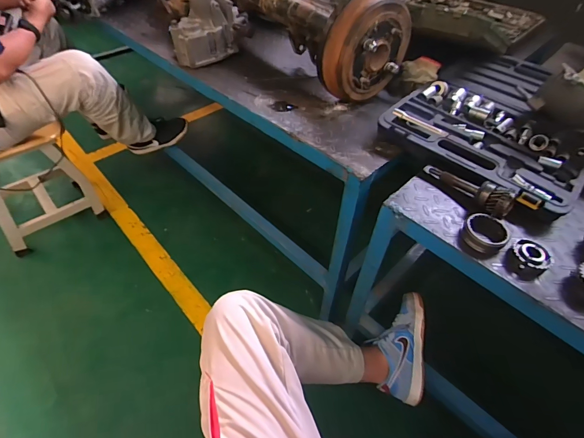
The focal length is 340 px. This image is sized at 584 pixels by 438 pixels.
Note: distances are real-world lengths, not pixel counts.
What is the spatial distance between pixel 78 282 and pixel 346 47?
1259 millimetres

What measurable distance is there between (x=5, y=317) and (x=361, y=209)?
1.259 meters

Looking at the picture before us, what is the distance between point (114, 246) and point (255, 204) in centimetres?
69.6

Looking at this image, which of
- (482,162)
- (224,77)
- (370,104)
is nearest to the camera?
(482,162)

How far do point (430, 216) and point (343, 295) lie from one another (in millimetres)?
480

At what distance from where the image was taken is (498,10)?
1.246 metres

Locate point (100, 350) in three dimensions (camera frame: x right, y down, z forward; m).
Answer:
(-0.627, 0.429, 1.108)

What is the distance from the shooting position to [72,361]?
3.505 ft

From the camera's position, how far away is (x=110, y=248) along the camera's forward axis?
141.5cm

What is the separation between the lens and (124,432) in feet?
3.195

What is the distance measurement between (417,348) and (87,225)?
4.580ft

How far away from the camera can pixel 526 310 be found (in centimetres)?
50.2

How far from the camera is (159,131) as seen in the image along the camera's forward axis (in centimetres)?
143.3

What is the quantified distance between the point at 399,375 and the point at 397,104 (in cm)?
60.7

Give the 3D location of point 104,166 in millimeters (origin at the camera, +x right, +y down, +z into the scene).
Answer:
(-984, -275, 1777)

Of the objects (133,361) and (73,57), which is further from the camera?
(133,361)

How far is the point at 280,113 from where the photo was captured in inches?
31.99

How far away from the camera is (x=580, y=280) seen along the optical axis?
1.588 feet

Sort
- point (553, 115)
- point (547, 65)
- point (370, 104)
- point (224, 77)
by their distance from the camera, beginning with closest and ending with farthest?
1. point (553, 115)
2. point (370, 104)
3. point (224, 77)
4. point (547, 65)

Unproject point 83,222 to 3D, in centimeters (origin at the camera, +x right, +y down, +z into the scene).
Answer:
(-91.3, 1.6, 148.1)

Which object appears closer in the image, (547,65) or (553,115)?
(553,115)

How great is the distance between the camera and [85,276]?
1.325 m

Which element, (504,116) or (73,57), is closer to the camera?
(504,116)
